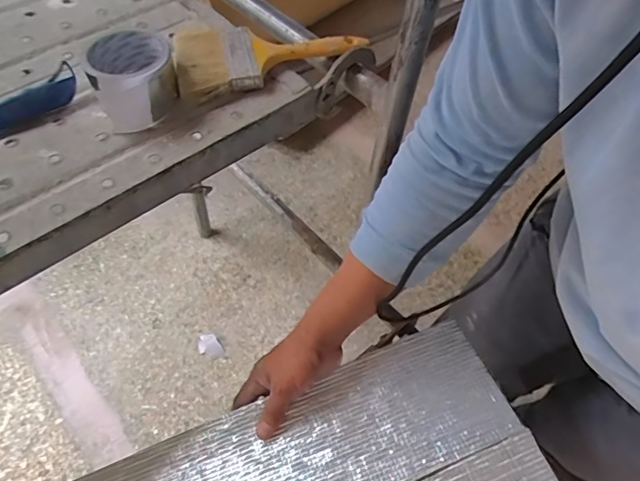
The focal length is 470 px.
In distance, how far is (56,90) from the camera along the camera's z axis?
481 millimetres

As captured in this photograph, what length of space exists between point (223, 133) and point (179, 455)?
35.2 centimetres

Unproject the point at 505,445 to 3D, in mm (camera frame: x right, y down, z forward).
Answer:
(182, 202, 464)

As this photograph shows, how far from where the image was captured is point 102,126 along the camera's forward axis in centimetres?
47.7

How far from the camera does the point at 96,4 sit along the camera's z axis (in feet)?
1.95

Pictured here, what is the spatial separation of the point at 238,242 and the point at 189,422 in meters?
0.52

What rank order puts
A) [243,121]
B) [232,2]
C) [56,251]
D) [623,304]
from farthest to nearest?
[232,2]
[243,121]
[56,251]
[623,304]

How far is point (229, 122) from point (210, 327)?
34.60 inches

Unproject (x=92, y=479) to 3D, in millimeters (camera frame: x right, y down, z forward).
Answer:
(-251, 263, 505)

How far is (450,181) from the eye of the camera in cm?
41.6

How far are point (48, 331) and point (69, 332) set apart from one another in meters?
0.05

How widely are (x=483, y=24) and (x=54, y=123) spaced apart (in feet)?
1.39

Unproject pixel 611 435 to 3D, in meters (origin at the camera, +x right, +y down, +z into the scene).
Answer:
(0.336, 0.225, 0.550)

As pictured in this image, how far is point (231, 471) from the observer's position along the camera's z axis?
49.7 centimetres

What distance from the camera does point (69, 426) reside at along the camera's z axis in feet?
3.70

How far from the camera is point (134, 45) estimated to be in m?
0.50

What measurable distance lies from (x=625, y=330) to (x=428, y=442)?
0.23m

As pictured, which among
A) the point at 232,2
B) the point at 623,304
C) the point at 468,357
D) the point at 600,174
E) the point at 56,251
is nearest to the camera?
the point at 600,174

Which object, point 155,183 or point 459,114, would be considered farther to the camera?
point 155,183

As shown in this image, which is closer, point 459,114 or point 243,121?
point 459,114

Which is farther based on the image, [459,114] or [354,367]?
[354,367]

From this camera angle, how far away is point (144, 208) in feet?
1.54

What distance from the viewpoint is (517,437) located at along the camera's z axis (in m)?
0.47
